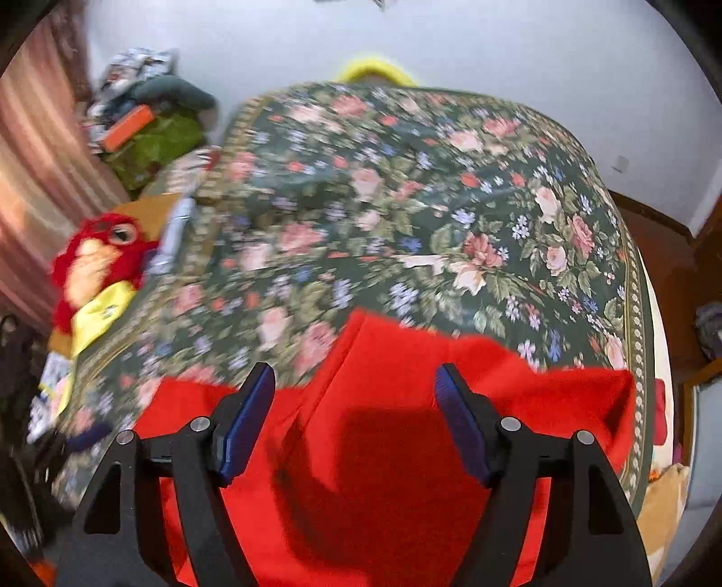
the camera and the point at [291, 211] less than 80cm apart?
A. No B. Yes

B

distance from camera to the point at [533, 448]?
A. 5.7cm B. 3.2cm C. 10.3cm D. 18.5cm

A

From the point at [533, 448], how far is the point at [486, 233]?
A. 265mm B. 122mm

A

